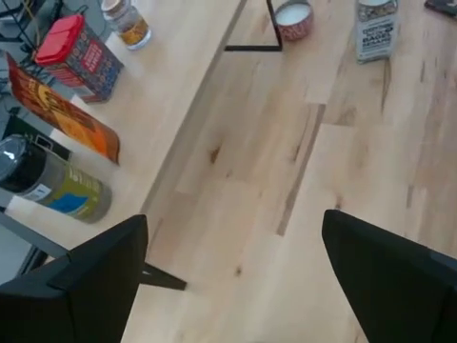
(1) Align with the tan-lidded spice jar at pixel (x=123, y=17): left or right? Tell me briefly.
Solution: The tan-lidded spice jar at pixel (x=123, y=17)? left.
(2) How much lateral travel brings the tool tip in line with the lid at pixel (x=17, y=157)? (in cm) Tell me briefly.
Solution: My estimate is 15.3 cm to the left.
(3) What is the forward (approach-axis) distance from the jaw tips to the tan-lidded spice jar at pixel (x=123, y=17)? (in cm) Tell me briefly.
Solution: About 32.5 cm along the axis.
(4) Up or down, and how much, to bring the fingers in line with the tan-lidded spice jar at pixel (x=123, y=17) in the wrist camera picture? (in cm) Tell me briefly.
Solution: Moving 10.8 cm up aligns it.
